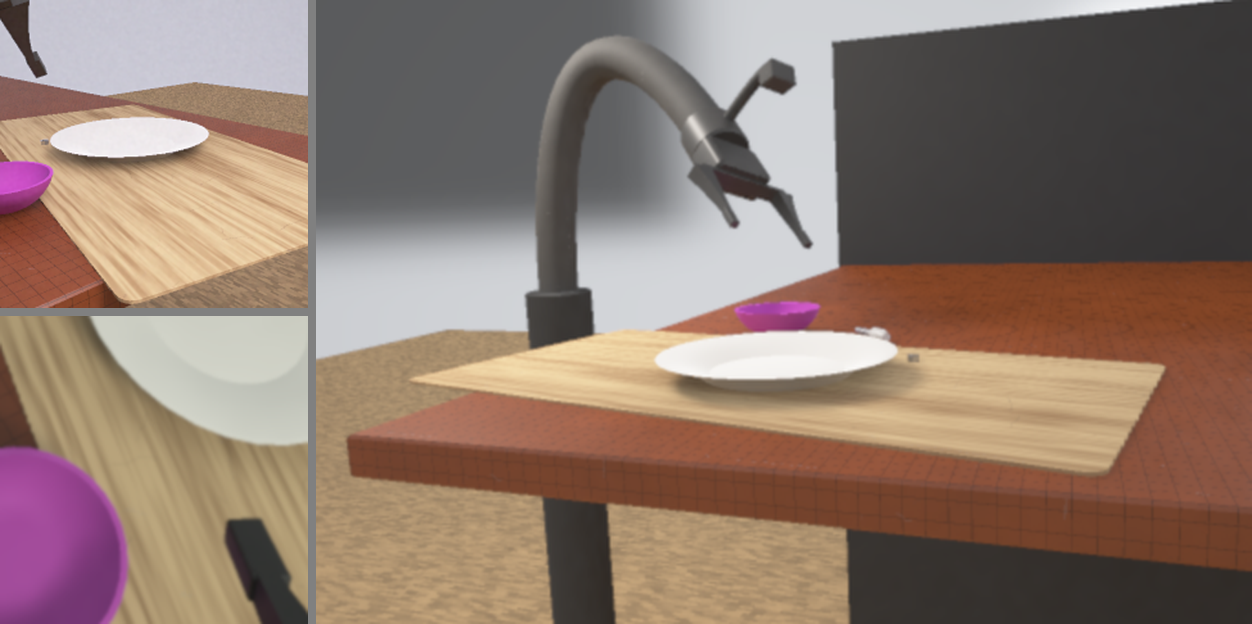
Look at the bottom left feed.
Can you estimate how far the bowl at (19, 558) is from pixel (107, 481) in mm?
57
Estimate the true distance between pixel (21, 423) and pixel (174, 322). In mm, please.
104
How much distance separates the camera from the bowl at (19, 558) in mm?
242
How far into the scene is pixel (107, 481), counting from the camera in mm?
274
Depth reading at pixel (24, 392) in mm?
271
Which one is closer to the lens, pixel (21, 423) or pixel (174, 322), in this image?
pixel (21, 423)
Depth of pixel (11, 455) from the viewer in mm?
232
depth from camera for pixel (117, 494)
In mm, please.
274
